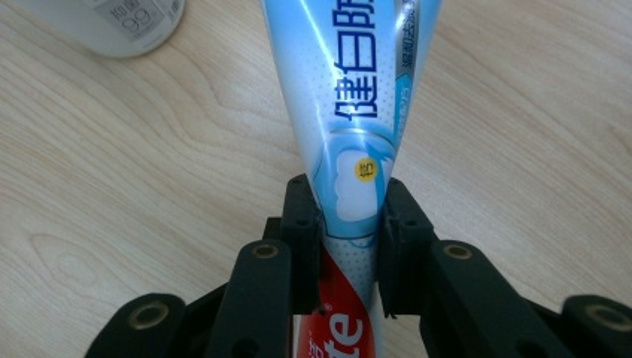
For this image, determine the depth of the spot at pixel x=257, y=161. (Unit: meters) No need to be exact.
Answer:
The depth is 0.18 meters.
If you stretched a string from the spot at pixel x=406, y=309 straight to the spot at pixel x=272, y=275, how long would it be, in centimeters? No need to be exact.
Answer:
My estimate is 4 centimeters.
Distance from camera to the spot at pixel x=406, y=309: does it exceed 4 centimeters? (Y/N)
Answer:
Y
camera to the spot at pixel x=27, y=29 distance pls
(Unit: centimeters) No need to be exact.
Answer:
Roughly 19 centimeters.
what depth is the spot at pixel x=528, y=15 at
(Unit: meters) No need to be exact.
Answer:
About 0.18 meters.
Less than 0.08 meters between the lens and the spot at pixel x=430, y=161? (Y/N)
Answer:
N
